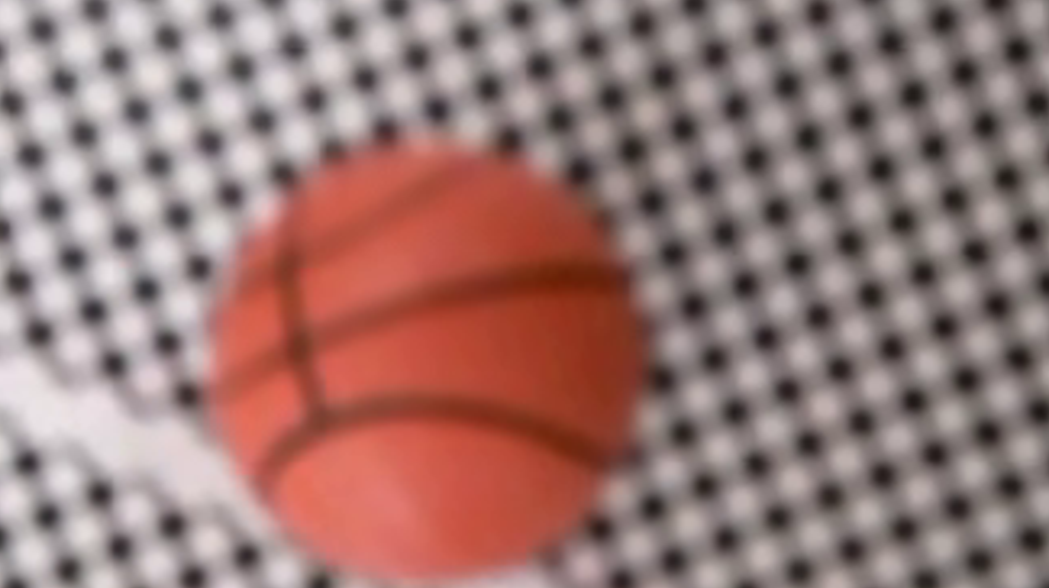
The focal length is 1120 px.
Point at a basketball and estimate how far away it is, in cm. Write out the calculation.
Location: (427, 363)
Endpoints: (427, 147), (427, 579)
Apparent span = 579 - 147 = 432 px
Actual span ~ 5.2 cm
Distance = focal length * actual span / apparent span = 1120 * 5.2 / 432 = 13.5 cm
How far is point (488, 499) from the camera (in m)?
0.128
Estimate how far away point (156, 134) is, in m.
0.180
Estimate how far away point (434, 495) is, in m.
0.126
